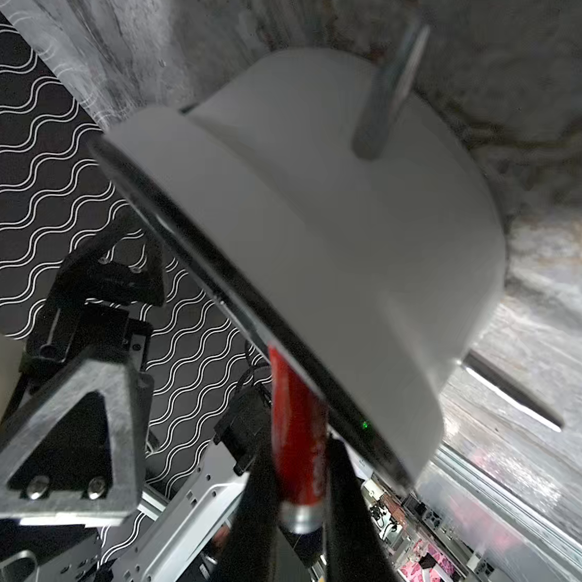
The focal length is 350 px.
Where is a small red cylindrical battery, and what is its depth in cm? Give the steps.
Position in the image: (292, 470)
Endpoints: (271, 440), (325, 439)
Apparent size = √((325 - 271)² + (440 - 439)²) = 54 px
Physical size ≈ 1.2 cm
Distance = focal length · physical size / apparent size = 350 · 1.2 / 54 = 7.8 cm
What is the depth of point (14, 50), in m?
0.544
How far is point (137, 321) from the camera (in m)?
0.256
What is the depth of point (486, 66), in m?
0.060
